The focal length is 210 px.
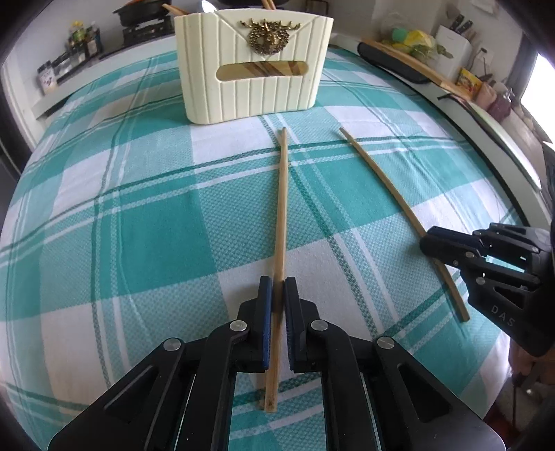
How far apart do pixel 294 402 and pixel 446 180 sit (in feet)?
0.94

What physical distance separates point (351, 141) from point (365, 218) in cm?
10.2

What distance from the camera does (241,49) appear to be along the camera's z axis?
0.14m

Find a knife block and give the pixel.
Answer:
(454,45)

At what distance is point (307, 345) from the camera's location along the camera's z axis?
72 millimetres

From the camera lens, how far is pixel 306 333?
78 millimetres

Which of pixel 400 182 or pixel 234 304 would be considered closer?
pixel 234 304

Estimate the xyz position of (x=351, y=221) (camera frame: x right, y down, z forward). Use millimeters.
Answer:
(58, -6, 156)

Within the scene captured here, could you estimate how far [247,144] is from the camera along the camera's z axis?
191mm

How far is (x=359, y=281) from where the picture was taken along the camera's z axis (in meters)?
0.13

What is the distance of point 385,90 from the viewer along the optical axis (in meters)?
0.33

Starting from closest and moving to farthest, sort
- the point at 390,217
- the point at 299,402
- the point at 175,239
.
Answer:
1. the point at 299,402
2. the point at 175,239
3. the point at 390,217

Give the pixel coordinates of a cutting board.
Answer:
[409, 62]

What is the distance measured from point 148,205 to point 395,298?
19.7 centimetres

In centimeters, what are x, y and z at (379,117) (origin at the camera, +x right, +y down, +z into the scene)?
(15.2, -16.4, 25.6)

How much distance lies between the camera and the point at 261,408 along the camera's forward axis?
8.9cm

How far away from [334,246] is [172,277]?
0.11 m

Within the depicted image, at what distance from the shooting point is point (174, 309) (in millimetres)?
114

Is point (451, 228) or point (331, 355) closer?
point (331, 355)

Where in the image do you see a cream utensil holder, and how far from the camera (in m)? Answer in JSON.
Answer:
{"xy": [253, 66], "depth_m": 0.162}
